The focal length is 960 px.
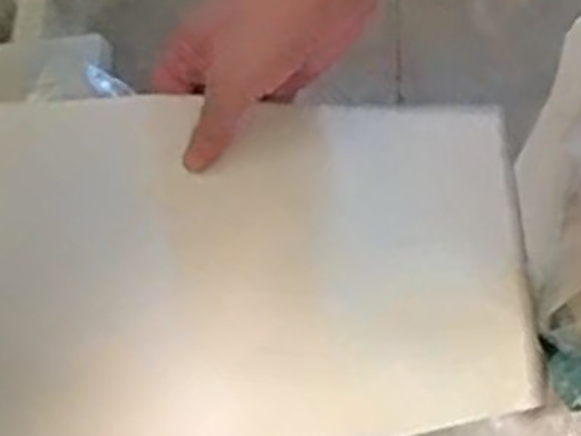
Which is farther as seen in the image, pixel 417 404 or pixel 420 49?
pixel 420 49

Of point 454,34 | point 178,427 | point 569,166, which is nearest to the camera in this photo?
point 569,166

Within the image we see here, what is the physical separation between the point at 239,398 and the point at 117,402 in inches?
2.18

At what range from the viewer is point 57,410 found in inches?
17.15

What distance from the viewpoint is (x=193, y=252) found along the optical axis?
45.6 centimetres

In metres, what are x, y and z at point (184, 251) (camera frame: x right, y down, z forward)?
(-0.050, 0.016, 0.455)

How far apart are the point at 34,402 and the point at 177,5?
32.2 centimetres

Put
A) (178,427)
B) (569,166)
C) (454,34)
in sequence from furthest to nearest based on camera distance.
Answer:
(454,34) > (178,427) > (569,166)

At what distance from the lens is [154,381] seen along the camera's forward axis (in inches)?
17.57

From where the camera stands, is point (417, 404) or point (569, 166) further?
point (417, 404)

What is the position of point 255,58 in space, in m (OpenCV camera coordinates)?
(-0.015, -0.069, 0.419)

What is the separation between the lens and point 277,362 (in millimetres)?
458

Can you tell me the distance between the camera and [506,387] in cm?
46.0

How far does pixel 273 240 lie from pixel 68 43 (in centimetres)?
16.4

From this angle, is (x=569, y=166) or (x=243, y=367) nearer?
(x=569, y=166)

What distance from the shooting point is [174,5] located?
25.94 inches

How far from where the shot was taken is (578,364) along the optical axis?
516 mm

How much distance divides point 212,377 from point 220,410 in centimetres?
1.5

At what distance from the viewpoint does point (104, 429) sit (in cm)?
43.8

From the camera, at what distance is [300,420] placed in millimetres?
453

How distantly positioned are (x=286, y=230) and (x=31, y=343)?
0.127 metres

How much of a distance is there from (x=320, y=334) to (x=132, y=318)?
0.291 feet

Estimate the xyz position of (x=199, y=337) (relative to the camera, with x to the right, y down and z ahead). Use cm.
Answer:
(-4.2, 5.6, 45.3)
